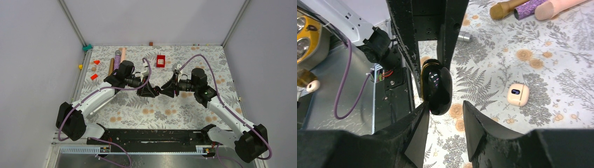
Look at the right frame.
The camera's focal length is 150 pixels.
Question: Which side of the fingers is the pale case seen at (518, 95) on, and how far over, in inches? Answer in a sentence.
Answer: Centering the tool tip on the pale case seen at (518, 95) calls for a sideways translation of 6.4 in right.

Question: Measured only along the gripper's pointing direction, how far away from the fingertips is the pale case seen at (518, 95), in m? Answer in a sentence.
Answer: The along-axis distance from the fingertips to the pale case seen at (518, 95) works out to 0.121 m.

